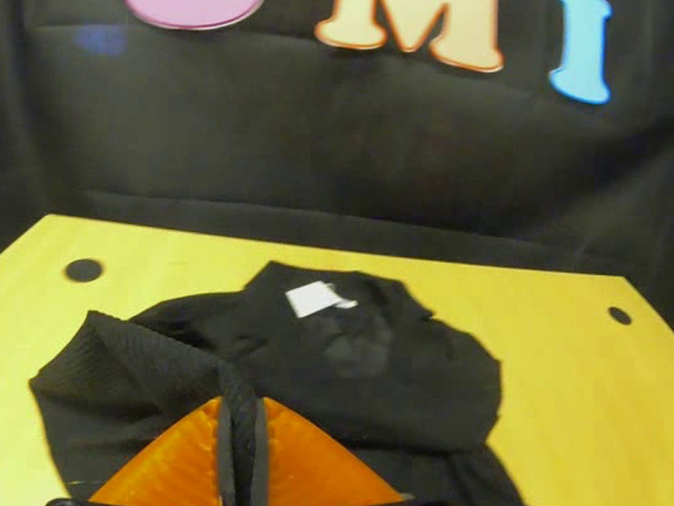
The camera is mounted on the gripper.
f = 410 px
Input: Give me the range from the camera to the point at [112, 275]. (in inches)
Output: 16.2
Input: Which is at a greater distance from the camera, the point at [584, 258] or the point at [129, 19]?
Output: point at [584, 258]
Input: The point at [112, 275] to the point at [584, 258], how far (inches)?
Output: 38.4
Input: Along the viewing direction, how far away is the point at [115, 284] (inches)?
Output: 15.8
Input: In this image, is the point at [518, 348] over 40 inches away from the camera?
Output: No.
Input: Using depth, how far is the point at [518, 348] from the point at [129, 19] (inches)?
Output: 31.4
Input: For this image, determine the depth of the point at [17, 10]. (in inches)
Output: 16.6
